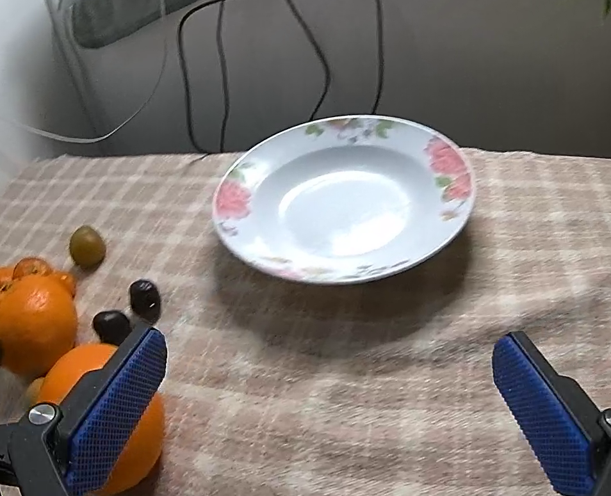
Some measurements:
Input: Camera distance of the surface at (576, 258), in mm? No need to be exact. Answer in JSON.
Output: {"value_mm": 215}
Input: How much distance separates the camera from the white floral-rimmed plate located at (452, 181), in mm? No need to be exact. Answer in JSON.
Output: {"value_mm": 251}
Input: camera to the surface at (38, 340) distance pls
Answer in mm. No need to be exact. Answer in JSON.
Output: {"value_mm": 195}
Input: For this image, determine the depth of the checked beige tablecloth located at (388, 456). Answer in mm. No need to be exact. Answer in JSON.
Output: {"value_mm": 159}
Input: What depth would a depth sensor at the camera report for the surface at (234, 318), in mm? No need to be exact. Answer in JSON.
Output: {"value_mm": 237}
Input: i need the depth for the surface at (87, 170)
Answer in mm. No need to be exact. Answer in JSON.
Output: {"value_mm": 414}
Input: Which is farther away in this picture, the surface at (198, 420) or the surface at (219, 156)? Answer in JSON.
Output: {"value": "surface at (219, 156)"}
